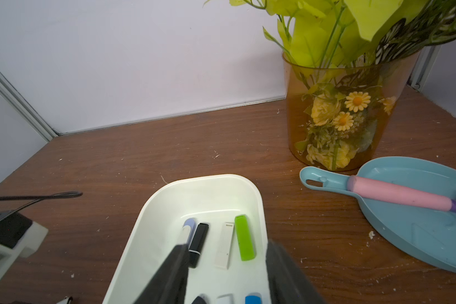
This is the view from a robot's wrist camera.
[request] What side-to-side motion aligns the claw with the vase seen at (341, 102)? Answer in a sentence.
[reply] The left/right displacement of the vase seen at (341, 102) relative to the tool tip is 15.7cm right.
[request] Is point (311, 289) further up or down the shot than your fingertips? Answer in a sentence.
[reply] Point (311, 289) is further down in the shot.
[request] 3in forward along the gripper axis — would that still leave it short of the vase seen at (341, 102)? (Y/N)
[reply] Y
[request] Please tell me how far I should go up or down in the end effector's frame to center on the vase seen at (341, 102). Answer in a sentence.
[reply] For the arm to point straight at the vase seen at (341, 102), its up/down shift in the gripper frame is 3.0cm up.
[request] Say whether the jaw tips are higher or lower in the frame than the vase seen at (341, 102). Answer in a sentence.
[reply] The jaw tips are lower in the frame.
